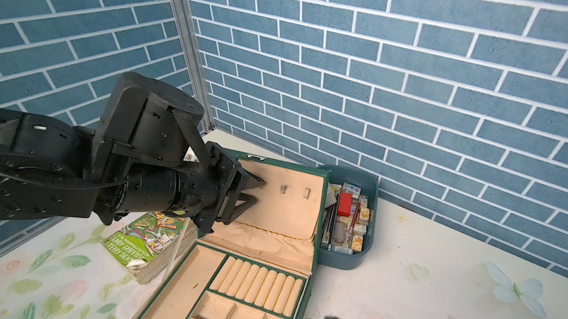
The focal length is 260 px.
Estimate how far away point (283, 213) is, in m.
0.445
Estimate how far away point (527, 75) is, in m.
0.418
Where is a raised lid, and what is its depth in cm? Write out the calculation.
Pixel: (293, 207)
Edge pixels: (255, 258), (285, 162)
Span in pixels = √((285 - 255)² + (258 - 162)²) = 101 px
Physical span ≈ 18.3 cm
Distance from the camera = focal length · physical span / span in pixels = 260 · 18.3 / 101 = 47.1 cm
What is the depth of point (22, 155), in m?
0.181
